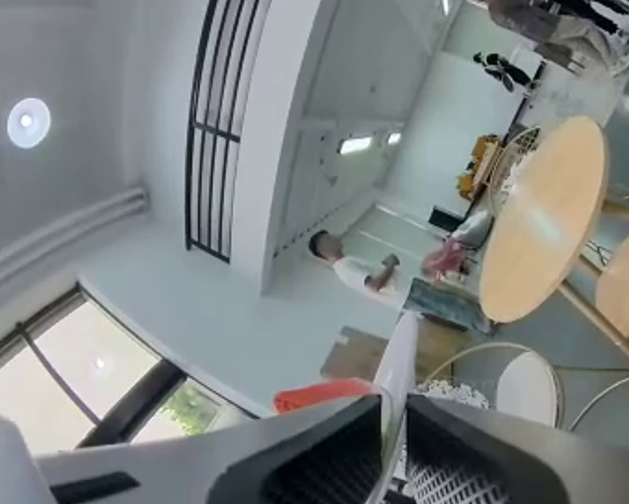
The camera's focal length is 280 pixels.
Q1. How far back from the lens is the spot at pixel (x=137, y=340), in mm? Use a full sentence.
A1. The spot at pixel (x=137, y=340) lies at roughly 2964 millimetres from the camera.

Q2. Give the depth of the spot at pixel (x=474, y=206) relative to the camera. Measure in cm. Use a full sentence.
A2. Seen from the camera, the spot at pixel (x=474, y=206) lies at a depth of 615.2 centimetres.

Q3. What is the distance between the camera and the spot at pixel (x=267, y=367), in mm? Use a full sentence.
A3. The range from the camera to the spot at pixel (x=267, y=367) is 2730 millimetres.

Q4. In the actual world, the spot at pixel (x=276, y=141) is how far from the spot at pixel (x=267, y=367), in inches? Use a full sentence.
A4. Between the spot at pixel (x=276, y=141) and the spot at pixel (x=267, y=367), the distance is 84.0 inches.

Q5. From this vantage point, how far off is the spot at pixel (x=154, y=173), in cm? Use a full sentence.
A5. Relative to the camera, the spot at pixel (x=154, y=173) sits at a depth of 384.1 centimetres.

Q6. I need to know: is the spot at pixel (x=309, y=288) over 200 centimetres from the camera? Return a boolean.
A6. true

